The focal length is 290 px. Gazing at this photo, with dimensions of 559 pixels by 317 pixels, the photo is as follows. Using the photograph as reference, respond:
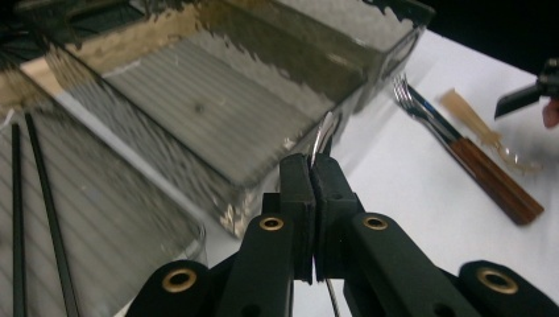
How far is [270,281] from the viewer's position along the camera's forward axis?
53 mm

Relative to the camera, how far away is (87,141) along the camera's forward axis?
189 mm

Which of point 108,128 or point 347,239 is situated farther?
point 108,128

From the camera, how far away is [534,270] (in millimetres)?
238

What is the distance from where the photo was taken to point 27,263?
187mm

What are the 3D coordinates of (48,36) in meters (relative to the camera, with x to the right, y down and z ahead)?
(-0.174, -0.092, 0.214)

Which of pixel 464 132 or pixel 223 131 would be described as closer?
pixel 223 131

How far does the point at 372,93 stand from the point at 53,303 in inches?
12.83

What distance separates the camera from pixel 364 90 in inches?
11.41

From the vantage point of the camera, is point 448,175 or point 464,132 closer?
point 448,175

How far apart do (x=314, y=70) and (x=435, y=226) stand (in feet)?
0.581

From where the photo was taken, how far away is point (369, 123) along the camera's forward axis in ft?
1.042

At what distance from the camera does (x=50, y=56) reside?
23.8 centimetres

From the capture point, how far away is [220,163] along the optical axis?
25.8 cm

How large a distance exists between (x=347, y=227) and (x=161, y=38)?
35.9 centimetres

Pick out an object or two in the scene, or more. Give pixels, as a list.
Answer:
- thin metal utensil (323, 135)

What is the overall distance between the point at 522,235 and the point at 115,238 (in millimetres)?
343

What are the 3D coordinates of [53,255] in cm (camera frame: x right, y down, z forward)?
(-15.3, 6.6, 19.2)
